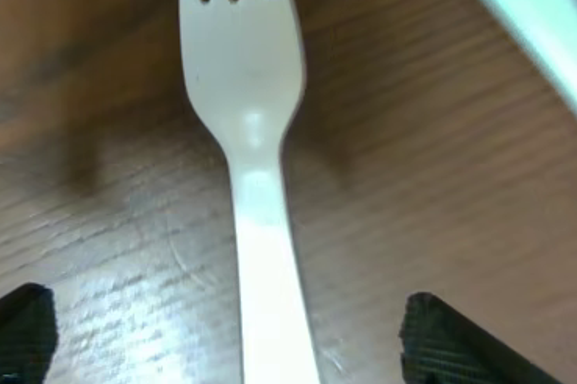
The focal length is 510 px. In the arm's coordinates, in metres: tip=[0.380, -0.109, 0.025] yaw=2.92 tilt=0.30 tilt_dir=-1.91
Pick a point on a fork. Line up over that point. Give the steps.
Fork: at (241, 44)
Spot straight below the gripper: (220, 261)
Offset right in the image ~ 0.004 m
Offset up in the image ~ 0.053 m
Image right, in the arm's axes = (cos(yaw), sin(yaw)) = (cos(2.92), sin(2.92)) = (-0.976, 0.220)
Image up, in the arm's axes = (-sin(yaw), cos(yaw)) = (-0.220, -0.976)
Move = offset right * image right + offset up * image up = 0.004 * (-0.976, 0.220) + 0.053 * (-0.220, -0.976) = (-0.016, -0.051) m
Target = tip + move = (0.380, -0.109) + (-0.016, -0.051) = (0.364, -0.160) m
Length of the move = sqrt((-0.016)**2 + (-0.051)**2) = 0.053 m
Already lined up (within 0.02 m)? 0.053 >= 0.02, so no
